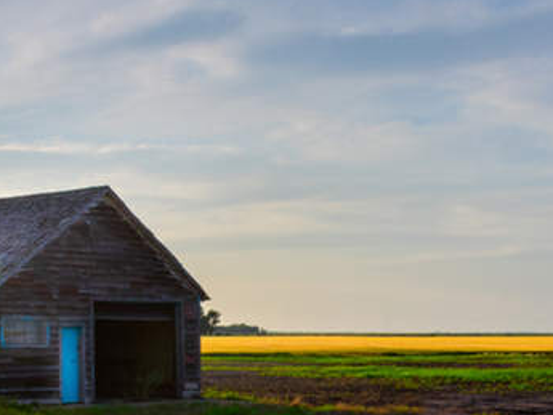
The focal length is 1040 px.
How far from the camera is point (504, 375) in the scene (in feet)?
171

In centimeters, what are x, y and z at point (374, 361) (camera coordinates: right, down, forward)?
(675, 1067, 7130)

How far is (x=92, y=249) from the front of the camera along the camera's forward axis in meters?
30.1

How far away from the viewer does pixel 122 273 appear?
30760 millimetres

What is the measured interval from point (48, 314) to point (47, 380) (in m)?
1.83

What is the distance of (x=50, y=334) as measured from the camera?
94.4 feet

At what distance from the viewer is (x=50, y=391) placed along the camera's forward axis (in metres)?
28.4

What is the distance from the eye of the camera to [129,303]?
31.7m

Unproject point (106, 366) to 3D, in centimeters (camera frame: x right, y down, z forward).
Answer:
(-566, 530, 3423)

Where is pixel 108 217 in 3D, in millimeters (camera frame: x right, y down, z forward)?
(-4990, 306, 30720)

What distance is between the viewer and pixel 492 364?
6678 centimetres

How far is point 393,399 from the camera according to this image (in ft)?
116

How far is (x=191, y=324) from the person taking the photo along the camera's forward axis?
32.5 metres
